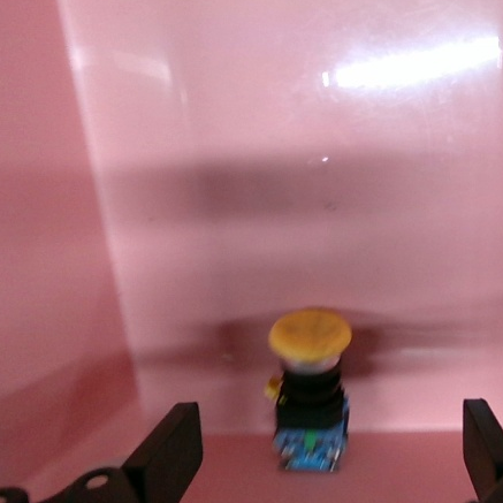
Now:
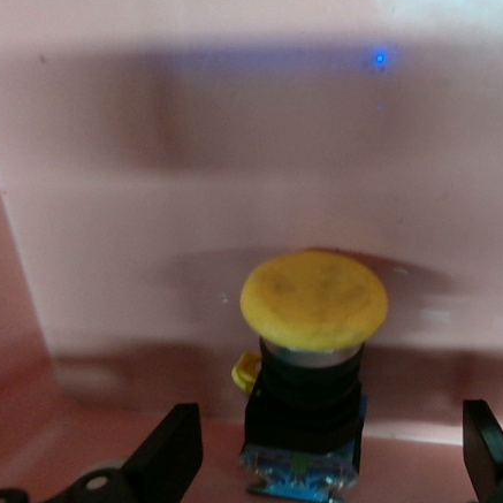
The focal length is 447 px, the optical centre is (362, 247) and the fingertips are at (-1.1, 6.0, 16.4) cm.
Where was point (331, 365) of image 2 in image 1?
[323, 371]
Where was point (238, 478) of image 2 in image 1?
[272, 461]
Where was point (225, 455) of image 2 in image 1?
[261, 450]
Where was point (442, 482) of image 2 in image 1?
[401, 454]
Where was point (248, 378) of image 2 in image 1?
[274, 391]
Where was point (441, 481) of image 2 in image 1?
[400, 453]
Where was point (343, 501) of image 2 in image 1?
[339, 468]
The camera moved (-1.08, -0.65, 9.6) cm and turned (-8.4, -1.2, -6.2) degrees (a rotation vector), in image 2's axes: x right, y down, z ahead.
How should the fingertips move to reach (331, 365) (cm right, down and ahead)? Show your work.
Match in image 1: (323, 371)
Lens distortion: small
Corrected for the turn = (323, 371) rotated by (8.4, 1.2, 6.2) degrees = (324, 298)
Disparity in y = 298 − 365 = -67 px
Pixels from centre = 298 − 247 = 51 px
Depth = (focal length × move down − pixels from centre × move ahead) ÷ disparity = (447 × (-0.65) − 51 × 9.6) ÷ (-67) = (-290.55 − 489.6) ÷ (-67) = -780.15 ÷ (-67) = 11.6 cm
Right of the camera = (x − centre x) × depth ÷ focal length = (331 − 362) × 11.6 ÷ 447 = -0.8 cm
Down from the camera = (y − centre y) × depth ÷ focal length = (365 − 247) × 11.6 ÷ 447 = 3.1 cm
Offset = (right, down, depth) − fingertips = (-0.8, 3.1, 11.6) − (-1.1, 6.0, 16.4) = (0.3, -2.9, -4.8) cm
Between the fingers? no
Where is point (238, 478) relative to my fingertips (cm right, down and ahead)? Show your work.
Match in image 1: (272, 461)
Lens distortion: small
Corrected for the turn = (272, 461) rotated by (8.4, 1.2, 6.2) degrees = (268, 375)
Disparity in y = 375 − 478 = -103 px
Pixels from centre = 375 − 247 = 128 px
Depth = (focal length × move down − pixels from centre × move ahead) ÷ disparity = (447 × (-0.65) − 128 × 9.6) ÷ (-103) = (-290.55 − 1228.8) ÷ (-103) = -1519.35 ÷ (-103) = 14.8 cm
Right of the camera = (x − centre x) × depth ÷ focal length = (238 − 362) × 14.8 ÷ 447 = -4.1 cm
Down from the camera = (y − centre y) × depth ÷ focal length = (478 − 247) × 14.8 ÷ 447 = 7.6 cm
Offset = (right, down, depth) − fingertips = (-4.1, 7.6, 14.8) − (-1.1, 6.0, 16.4) = (-3.0, 1.6, -1.6) cm
Between the fingers? maybe
